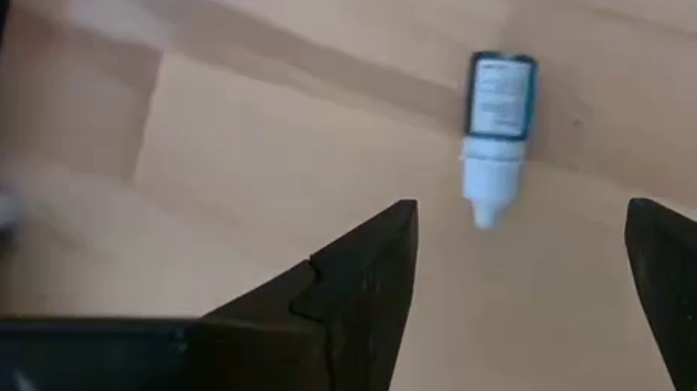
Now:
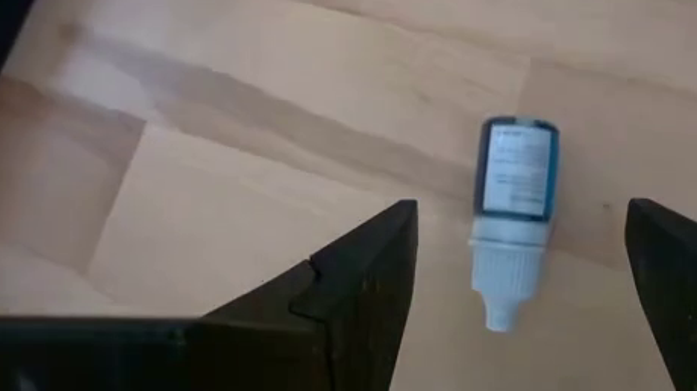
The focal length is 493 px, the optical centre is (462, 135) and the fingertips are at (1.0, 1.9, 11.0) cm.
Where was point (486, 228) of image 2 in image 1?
[474, 147]
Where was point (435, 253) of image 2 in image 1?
[430, 165]
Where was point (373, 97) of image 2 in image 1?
[369, 27]
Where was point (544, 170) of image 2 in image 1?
[523, 98]
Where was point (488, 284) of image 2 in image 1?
[476, 191]
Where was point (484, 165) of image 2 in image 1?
[471, 95]
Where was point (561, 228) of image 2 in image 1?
[538, 142]
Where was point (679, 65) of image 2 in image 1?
out of view
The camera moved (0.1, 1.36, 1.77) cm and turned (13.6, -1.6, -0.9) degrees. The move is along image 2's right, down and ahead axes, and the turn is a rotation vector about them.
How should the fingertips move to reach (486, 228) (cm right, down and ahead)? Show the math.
Match in image 1: (474, 147)
Lens distortion: small
Without the rotation = (474, 147) rotated by (-13.6, 1.6, 0.9) degrees = (487, 267)
Disparity in y = 267 − 228 = 39 px
Pixels from centre = 267 − 135 = 132 px
Depth = (focal length × move down − pixels from centre × move ahead) ÷ disparity = (493 × 1.36 − 132 × 1.77) ÷ 39 = (670.48 − 233.64) ÷ 39 = 436.84 ÷ 39 = 11.2 cm
Right of the camera = (x − centre x) × depth ÷ focal length = (486 − 462) × 11.2 ÷ 493 = 0.5 cm
Down from the camera = (y − centre y) × depth ÷ focal length = (228 − 135) × 11.2 ÷ 493 = 2.1 cm
Offset = (right, down, depth) − fingertips = (0.5, 2.1, 11.2) − (1.0, 1.9, 11.0) = (-0.5, 0.2, 0.2) cm
Between the fingers? yes
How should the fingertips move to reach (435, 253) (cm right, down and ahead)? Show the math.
Match in image 1: (430, 165)
Lens distortion: small
Without the rotation = (430, 165) rotated by (-13.6, 1.6, 0.9) degrees = (441, 286)
Disparity in y = 286 − 253 = 33 px
Pixels from centre = 286 − 135 = 151 px
Depth = (focal length × move down − pixels from centre × move ahead) ÷ disparity = (493 × 1.36 − 151 × 1.77) ÷ 33 = (670.48 − 267.27) ÷ 33 = 403.21 ÷ 33 = 12.2 cm
Right of the camera = (x − centre x) × depth ÷ focal length = (435 − 462) × 12.2 ÷ 493 = -0.7 cm
Down from the camera = (y − centre y) × depth ÷ focal length = (253 − 135) × 12.2 ÷ 493 = 2.9 cm
Offset = (right, down, depth) − fingertips = (-0.7, 2.9, 12.2) − (1.0, 1.9, 11.0) = (-1.7, 1.0, 1.2) cm
Between the fingers? maybe
